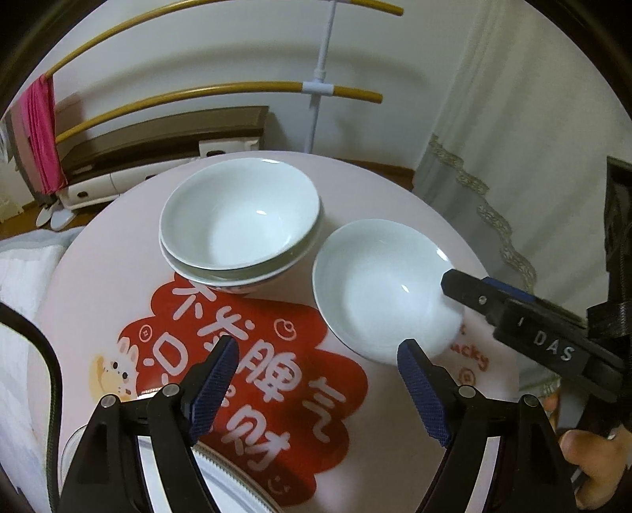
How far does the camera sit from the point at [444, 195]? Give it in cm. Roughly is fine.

114 centimeters.

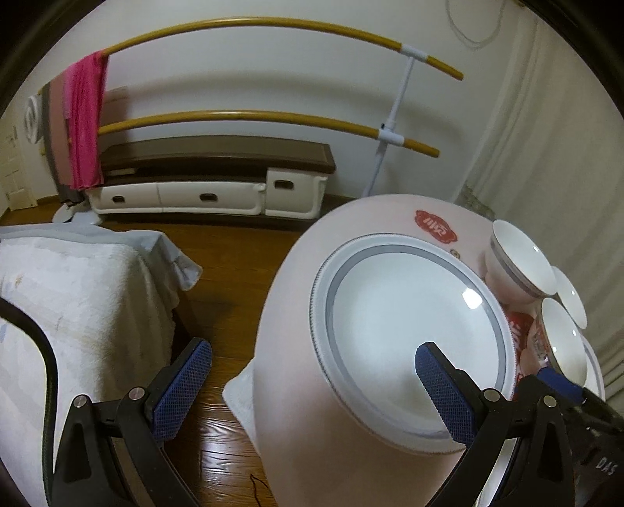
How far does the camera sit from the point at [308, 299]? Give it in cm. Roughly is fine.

20 centimeters.

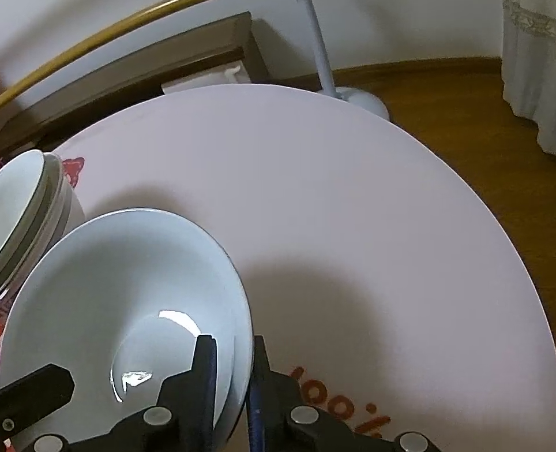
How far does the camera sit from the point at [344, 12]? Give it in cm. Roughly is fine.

120 centimeters.

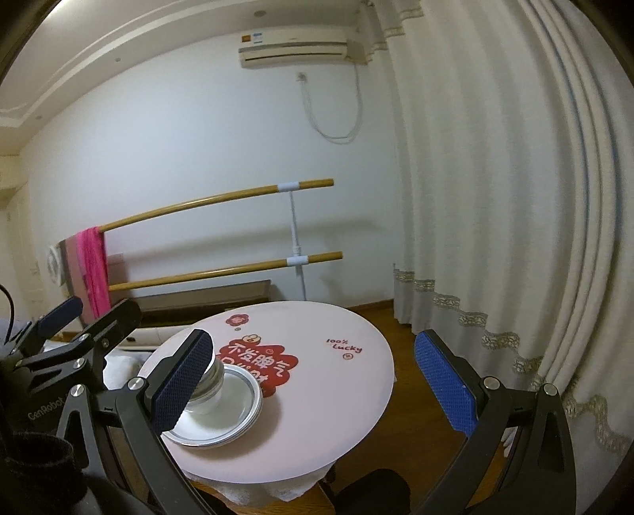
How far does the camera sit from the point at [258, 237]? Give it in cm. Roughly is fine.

178 centimeters.

